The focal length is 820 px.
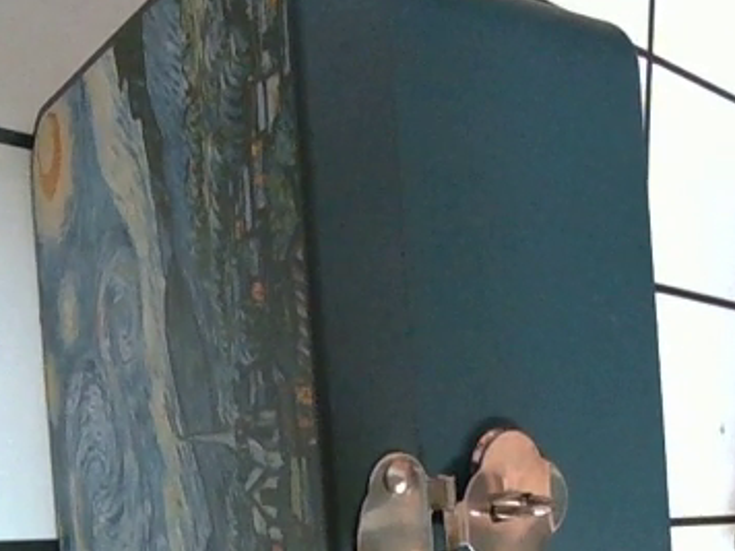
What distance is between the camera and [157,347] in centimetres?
14.5

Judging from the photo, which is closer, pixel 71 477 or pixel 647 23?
pixel 71 477

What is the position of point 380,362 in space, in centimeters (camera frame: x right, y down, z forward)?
(0.2, 1.1, 10.6)

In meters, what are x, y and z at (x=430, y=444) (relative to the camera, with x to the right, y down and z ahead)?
(0.009, 0.024, 0.113)

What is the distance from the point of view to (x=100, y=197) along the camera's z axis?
16.9 cm

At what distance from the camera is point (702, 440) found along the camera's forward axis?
1.158 ft

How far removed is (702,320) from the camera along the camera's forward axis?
0.360 m

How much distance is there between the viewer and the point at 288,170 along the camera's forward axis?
4.21 inches

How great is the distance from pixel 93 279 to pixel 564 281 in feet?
0.323

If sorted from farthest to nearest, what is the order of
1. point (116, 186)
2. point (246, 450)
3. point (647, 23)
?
point (647, 23) > point (116, 186) > point (246, 450)

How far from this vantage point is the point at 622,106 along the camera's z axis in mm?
144

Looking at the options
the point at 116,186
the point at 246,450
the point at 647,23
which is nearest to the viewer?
the point at 246,450

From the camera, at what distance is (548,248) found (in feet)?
0.426

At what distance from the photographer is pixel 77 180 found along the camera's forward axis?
181 millimetres

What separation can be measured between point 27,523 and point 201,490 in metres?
0.094

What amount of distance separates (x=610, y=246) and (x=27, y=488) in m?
0.151

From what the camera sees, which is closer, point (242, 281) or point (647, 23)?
point (242, 281)

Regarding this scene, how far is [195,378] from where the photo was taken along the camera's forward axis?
0.432 ft

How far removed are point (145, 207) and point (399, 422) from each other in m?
0.068

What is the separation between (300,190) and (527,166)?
0.042 metres

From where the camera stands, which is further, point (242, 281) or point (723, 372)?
point (723, 372)

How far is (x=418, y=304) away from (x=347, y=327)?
0.014 m

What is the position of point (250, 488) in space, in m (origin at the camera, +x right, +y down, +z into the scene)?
(-0.017, 0.030, 0.115)
